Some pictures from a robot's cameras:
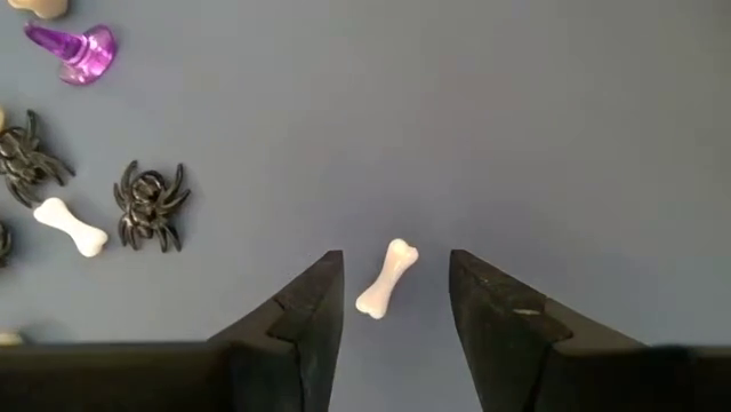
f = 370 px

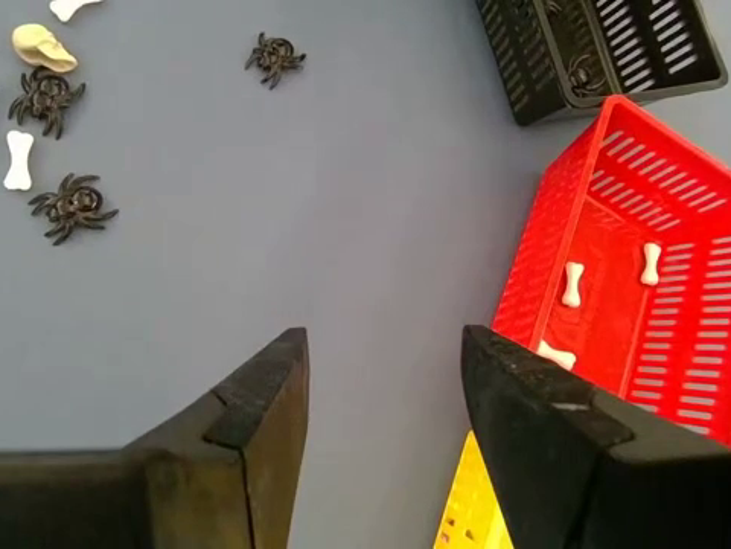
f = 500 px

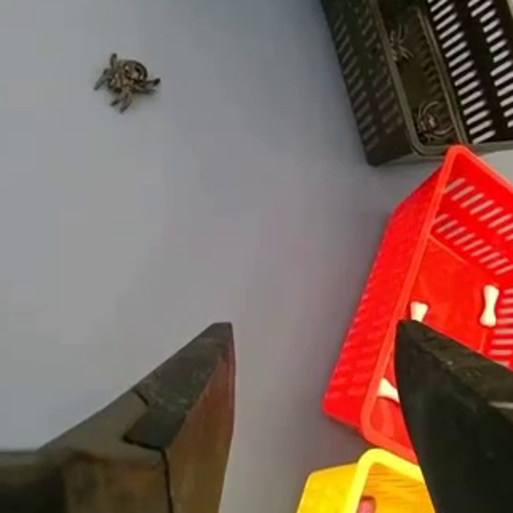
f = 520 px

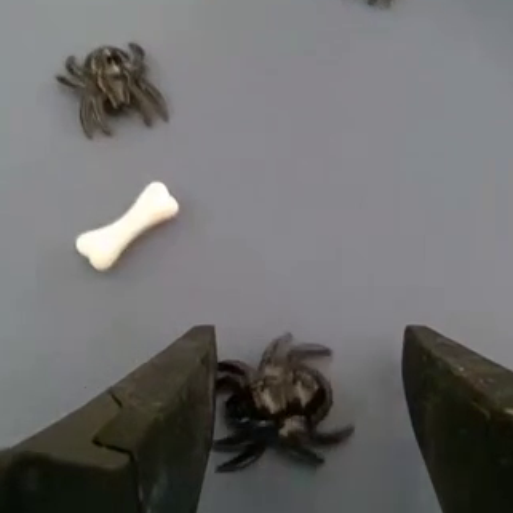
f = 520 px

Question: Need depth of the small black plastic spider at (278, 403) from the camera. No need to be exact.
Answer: 110 millimetres

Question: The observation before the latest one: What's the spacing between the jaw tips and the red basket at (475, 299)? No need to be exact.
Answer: 237 millimetres

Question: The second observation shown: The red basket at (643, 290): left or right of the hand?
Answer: Right

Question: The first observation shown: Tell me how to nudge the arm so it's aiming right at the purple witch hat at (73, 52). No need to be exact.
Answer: Left 108 millimetres, then up 61 millimetres

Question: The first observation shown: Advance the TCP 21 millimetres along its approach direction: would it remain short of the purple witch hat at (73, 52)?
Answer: Yes

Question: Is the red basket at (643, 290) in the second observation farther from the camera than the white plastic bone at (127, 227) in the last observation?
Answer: Yes

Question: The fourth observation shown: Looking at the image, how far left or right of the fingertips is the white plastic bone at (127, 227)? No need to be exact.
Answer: Left 43 millimetres

